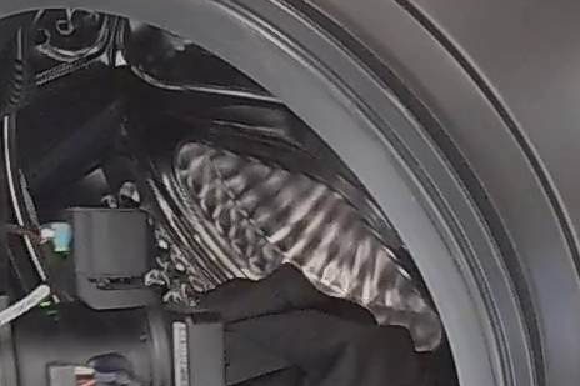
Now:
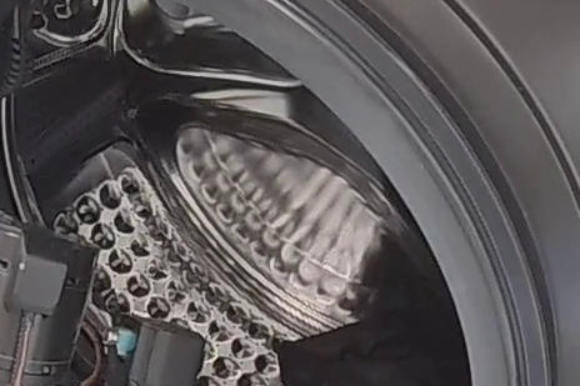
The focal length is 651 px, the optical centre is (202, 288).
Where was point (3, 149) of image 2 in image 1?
[5, 165]
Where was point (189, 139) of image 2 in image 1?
[190, 154]
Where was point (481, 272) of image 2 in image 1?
[471, 299]
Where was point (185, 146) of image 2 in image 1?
[186, 161]
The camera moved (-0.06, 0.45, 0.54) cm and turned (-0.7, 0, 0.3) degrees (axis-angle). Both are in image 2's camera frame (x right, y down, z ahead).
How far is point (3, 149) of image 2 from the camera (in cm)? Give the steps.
Same point in image 1: (5, 165)
Lens distortion: too large to triangulate
Depth by eye ≈ 36.7 cm
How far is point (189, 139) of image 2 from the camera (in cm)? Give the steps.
Same point in image 1: (190, 154)
Lens distortion: small
Corrected for the turn = (190, 154) rotated by (0.7, 0, -0.3) degrees = (189, 146)
Disparity in y = 146 − 139 = 7 px, too small to triangulate
Depth by eye ≈ 57.5 cm
